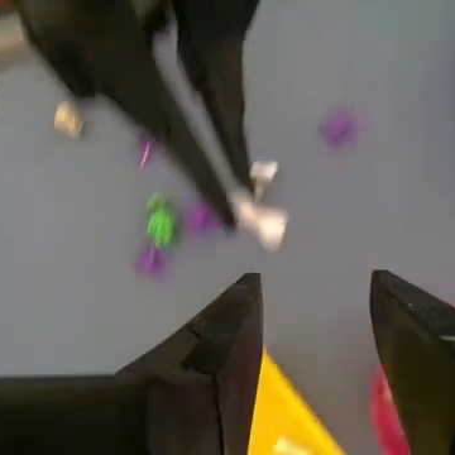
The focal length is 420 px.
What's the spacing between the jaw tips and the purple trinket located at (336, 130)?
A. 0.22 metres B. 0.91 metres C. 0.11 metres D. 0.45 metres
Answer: A.
